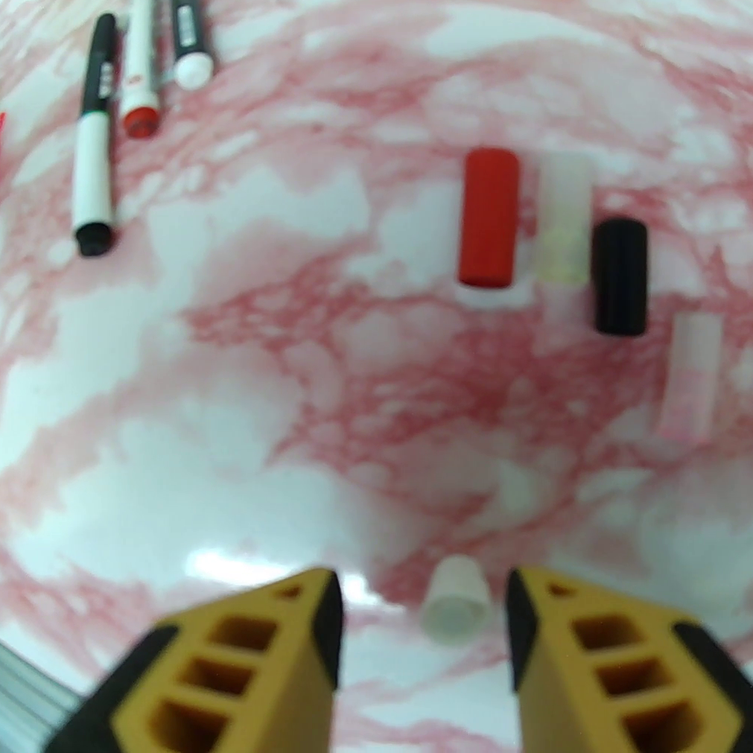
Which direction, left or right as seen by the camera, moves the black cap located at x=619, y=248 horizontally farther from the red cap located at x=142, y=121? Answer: right
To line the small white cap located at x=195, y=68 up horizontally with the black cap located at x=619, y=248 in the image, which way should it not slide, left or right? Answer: left
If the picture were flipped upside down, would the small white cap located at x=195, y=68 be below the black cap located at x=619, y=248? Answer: yes
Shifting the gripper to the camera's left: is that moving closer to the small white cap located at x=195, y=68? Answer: yes
